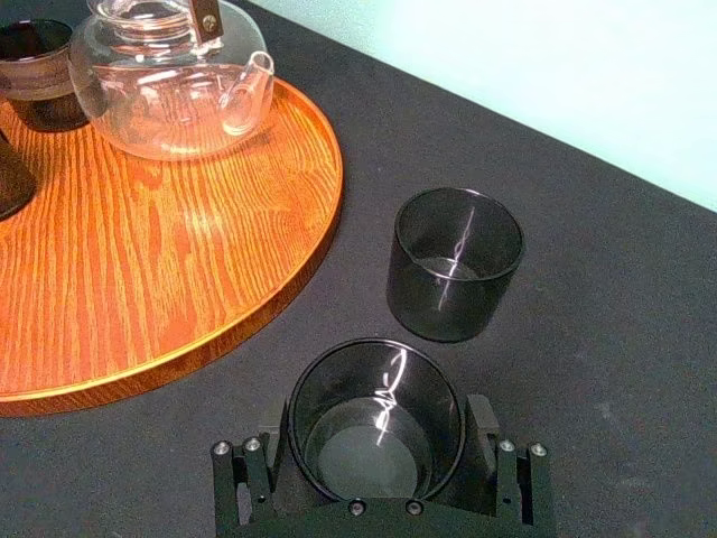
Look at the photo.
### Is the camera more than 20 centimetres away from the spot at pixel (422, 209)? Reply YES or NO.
YES

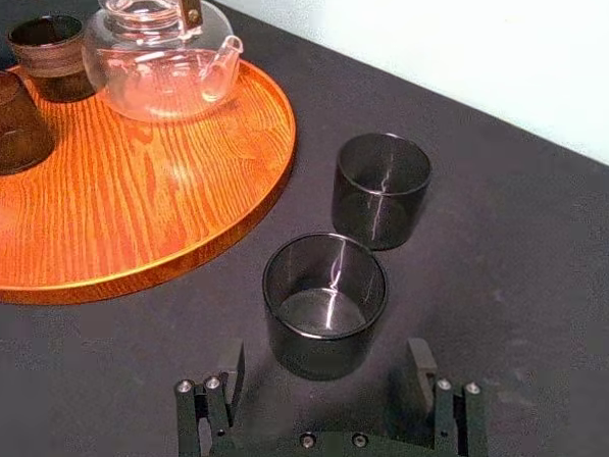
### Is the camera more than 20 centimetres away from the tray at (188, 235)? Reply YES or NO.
YES

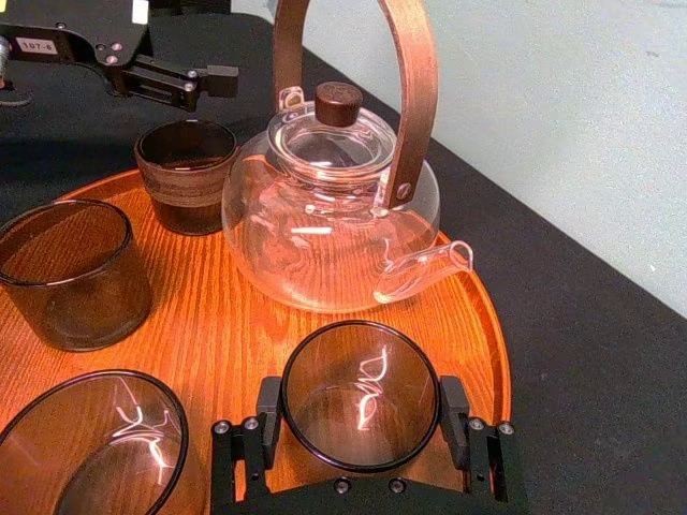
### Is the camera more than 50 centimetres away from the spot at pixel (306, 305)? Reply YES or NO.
NO

